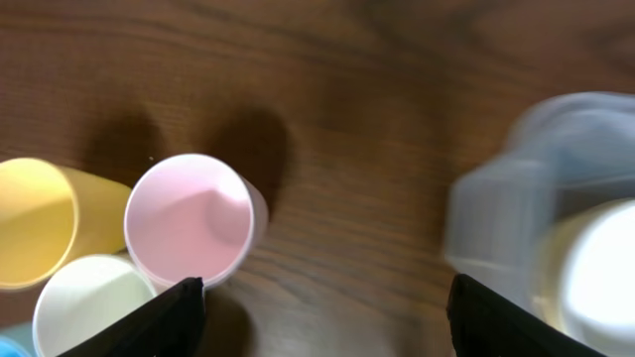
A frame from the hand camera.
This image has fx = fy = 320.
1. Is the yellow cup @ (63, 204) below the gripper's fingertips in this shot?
No.
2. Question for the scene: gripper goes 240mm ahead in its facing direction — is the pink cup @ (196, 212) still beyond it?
No.
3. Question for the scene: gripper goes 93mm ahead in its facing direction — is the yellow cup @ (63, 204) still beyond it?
Yes.
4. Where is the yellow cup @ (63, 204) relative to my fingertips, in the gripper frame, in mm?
left 199, down 55 and forward 142
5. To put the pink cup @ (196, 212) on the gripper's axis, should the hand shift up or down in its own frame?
down
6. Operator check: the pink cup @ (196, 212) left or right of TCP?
left
